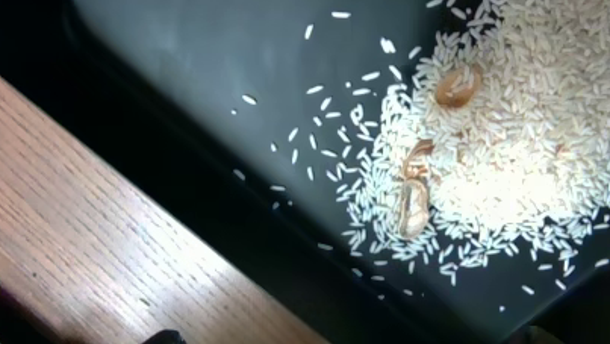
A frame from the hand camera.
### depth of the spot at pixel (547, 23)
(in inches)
6.9 in or so.

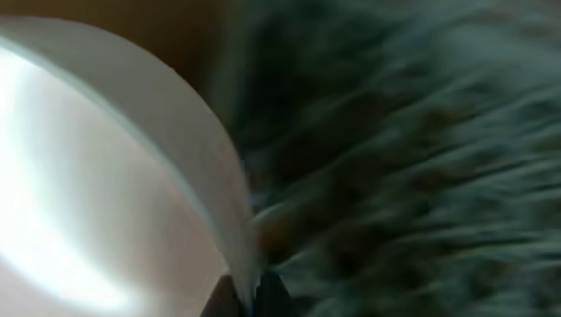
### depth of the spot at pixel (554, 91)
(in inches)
16.6 in or so.

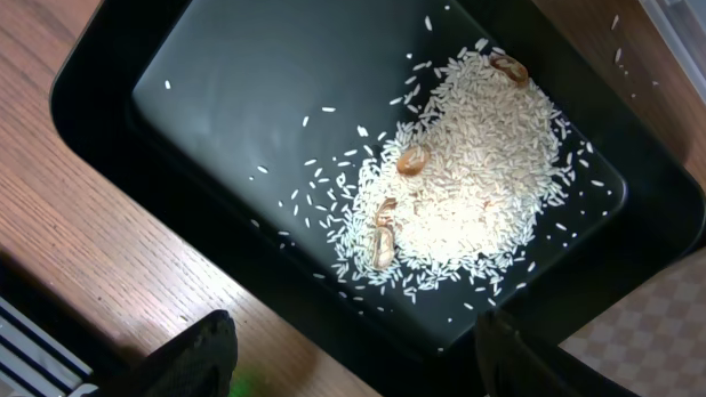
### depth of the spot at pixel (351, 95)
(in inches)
7.8 in or so.

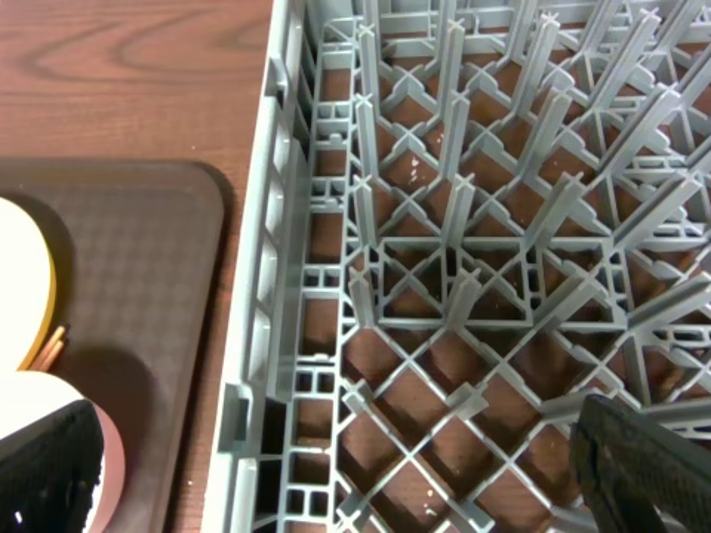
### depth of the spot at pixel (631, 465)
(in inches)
3.2 in or so.

